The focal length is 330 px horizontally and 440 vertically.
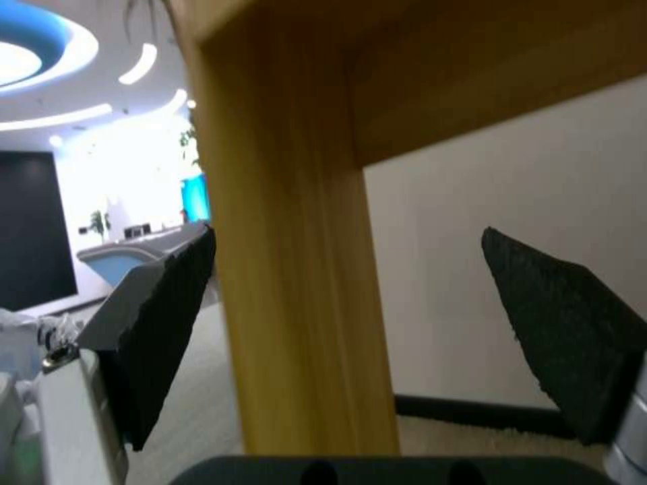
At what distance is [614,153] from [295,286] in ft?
2.356

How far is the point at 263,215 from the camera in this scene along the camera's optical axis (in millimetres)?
427

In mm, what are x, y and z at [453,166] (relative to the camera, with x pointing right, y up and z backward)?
(345, 156, -869)

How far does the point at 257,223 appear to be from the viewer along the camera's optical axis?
1.382ft

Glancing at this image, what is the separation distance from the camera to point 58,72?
4316 mm

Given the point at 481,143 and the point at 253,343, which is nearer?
the point at 253,343

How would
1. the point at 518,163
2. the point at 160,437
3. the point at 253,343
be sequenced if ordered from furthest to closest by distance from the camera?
the point at 160,437, the point at 518,163, the point at 253,343

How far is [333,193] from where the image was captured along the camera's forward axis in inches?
22.56

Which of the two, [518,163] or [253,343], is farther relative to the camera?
[518,163]

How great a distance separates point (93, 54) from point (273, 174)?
5113 mm

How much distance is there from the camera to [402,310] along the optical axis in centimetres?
98.6

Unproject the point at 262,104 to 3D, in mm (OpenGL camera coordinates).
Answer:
(-84, 143, -444)

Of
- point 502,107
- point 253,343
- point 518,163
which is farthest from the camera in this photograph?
point 518,163

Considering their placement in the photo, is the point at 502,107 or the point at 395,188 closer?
the point at 502,107

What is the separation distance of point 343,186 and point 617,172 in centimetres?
59.2

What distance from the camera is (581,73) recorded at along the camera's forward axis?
1.570ft

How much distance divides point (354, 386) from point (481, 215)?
0.508 meters

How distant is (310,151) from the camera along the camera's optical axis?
1.726 ft

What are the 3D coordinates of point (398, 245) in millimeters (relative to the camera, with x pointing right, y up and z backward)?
(221, -2, -976)

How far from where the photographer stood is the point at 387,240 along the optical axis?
39.12 inches

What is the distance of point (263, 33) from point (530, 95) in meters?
0.422

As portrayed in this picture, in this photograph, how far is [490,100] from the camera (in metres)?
0.545

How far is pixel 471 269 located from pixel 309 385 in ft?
1.904
